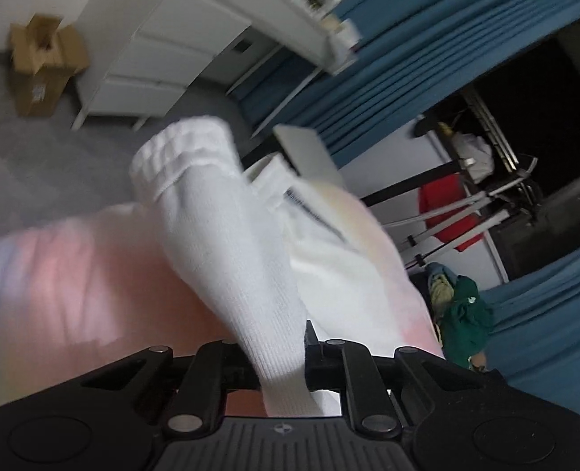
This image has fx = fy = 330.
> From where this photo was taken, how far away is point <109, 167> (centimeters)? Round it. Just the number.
113
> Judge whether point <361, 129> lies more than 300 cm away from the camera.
No.
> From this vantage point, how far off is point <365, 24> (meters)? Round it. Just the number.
1.71
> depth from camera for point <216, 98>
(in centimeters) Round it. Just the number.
197
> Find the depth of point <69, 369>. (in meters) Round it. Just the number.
0.17
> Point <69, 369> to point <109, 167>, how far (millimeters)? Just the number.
1165
